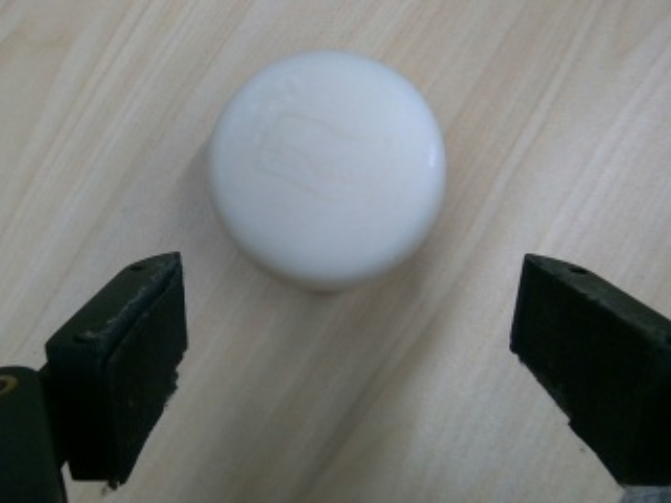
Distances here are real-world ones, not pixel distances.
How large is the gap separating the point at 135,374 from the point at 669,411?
0.262ft

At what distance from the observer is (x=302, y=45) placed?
158mm

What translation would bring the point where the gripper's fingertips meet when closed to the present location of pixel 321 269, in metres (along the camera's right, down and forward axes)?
(-0.007, -0.003, 0.001)

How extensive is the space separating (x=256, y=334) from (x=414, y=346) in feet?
0.169

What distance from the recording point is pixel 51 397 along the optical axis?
2.50 inches

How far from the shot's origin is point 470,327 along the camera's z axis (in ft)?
0.493

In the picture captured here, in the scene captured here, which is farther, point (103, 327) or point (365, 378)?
point (365, 378)

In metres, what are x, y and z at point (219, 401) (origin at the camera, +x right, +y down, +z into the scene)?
(-0.038, 0.049, 0.147)

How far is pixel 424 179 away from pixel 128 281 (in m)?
0.074

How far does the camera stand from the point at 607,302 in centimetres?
7.6

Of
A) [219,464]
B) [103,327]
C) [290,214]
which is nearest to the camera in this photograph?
[103,327]

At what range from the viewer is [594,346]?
0.253ft

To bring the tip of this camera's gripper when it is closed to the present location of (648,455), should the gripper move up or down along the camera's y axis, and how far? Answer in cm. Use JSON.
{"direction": "down", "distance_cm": 2.3}

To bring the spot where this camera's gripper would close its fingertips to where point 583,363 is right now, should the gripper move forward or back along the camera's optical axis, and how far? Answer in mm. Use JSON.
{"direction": "back", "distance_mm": 34}

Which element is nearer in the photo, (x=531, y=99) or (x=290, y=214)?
(x=290, y=214)

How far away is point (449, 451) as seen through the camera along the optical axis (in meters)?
0.147

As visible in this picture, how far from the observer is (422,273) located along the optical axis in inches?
5.97

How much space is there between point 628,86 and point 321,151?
115 mm

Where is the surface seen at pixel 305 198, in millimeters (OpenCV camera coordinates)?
(-8, -13, 115)

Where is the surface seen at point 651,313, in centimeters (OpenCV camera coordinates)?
(4.9, 1.0, 7.4)

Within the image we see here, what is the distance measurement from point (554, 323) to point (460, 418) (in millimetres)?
73

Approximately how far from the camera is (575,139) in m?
0.157

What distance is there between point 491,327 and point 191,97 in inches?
5.02

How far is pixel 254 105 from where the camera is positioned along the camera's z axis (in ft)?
0.385

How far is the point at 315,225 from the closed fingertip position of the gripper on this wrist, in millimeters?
16

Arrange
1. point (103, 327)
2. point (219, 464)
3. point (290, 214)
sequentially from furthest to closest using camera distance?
point (219, 464), point (290, 214), point (103, 327)

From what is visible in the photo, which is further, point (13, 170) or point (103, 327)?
point (13, 170)
